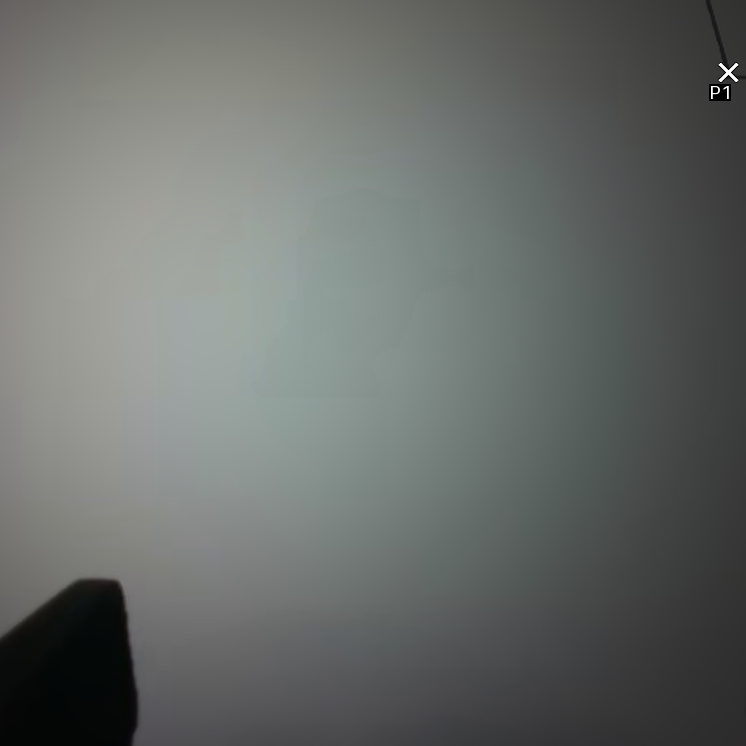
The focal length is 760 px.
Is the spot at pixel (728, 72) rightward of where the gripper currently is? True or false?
true
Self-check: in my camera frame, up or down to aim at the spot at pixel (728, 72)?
Needs to go up.
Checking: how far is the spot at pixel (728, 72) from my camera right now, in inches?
Depth: 18.2 in.
